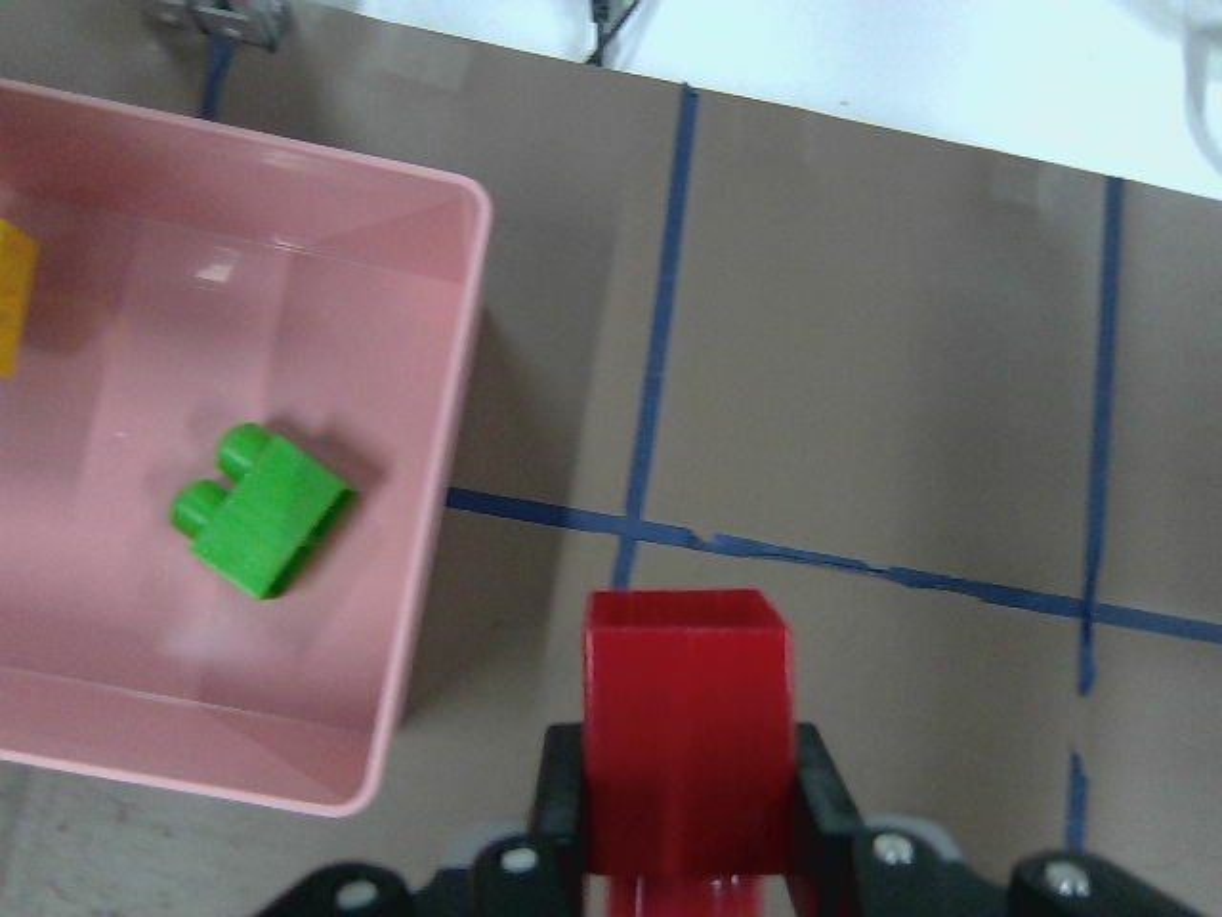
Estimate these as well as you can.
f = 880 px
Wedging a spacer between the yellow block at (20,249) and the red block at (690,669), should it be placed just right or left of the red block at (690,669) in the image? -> left
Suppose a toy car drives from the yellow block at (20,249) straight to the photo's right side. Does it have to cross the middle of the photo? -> yes
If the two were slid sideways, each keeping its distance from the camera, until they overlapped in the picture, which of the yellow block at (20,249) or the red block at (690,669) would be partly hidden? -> the yellow block
